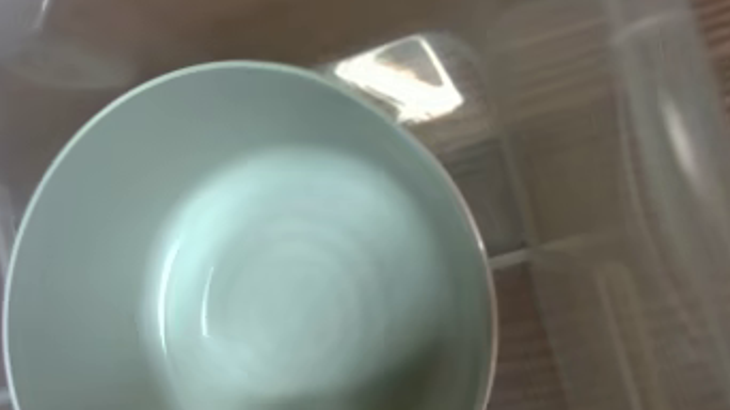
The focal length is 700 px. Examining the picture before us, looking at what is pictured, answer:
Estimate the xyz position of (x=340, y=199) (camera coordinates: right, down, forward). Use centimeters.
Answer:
(-0.7, -0.1, 19.3)

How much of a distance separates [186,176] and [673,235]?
14.2 cm

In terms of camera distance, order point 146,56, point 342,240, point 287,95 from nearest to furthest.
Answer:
point 287,95, point 342,240, point 146,56

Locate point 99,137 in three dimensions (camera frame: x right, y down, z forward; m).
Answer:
(-0.066, -0.017, 0.175)

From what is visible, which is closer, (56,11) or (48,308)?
(48,308)

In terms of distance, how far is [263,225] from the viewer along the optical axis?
0.199m

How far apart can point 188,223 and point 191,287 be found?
19 mm

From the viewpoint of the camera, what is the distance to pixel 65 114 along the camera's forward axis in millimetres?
248

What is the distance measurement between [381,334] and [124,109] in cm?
8.8

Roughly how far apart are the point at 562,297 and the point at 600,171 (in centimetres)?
4.0

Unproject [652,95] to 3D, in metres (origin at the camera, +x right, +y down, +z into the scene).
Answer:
(0.087, -0.033, 0.209)

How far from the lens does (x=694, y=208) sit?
20.3 cm

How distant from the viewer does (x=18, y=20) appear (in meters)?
0.259

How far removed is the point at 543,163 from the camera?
0.214 meters

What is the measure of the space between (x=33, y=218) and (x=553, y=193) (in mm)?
146

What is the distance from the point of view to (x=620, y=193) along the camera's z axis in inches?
8.18

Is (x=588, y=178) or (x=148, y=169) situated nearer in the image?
(x=148, y=169)

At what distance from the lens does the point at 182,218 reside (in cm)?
20.0

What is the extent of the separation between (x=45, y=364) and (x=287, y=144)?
8.4 cm

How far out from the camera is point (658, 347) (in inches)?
7.89

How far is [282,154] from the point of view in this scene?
7.63 inches

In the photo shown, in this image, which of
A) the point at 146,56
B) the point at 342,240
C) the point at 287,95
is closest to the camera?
the point at 287,95
